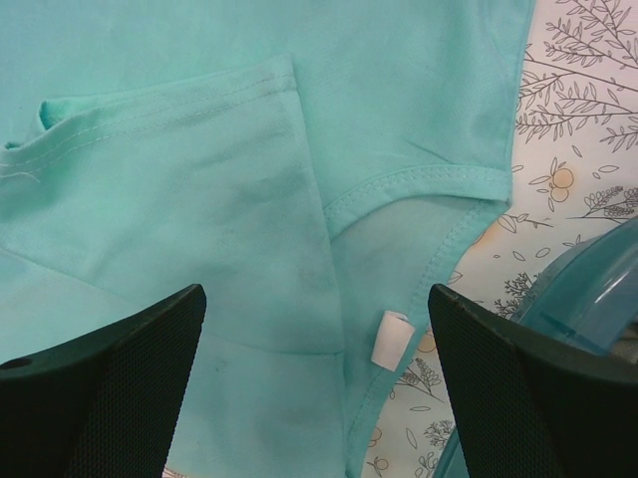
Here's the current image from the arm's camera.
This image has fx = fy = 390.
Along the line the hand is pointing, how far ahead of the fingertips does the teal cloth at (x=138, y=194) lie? 6.3 centimeters
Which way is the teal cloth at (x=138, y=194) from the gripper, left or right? left
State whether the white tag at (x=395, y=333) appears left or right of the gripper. right
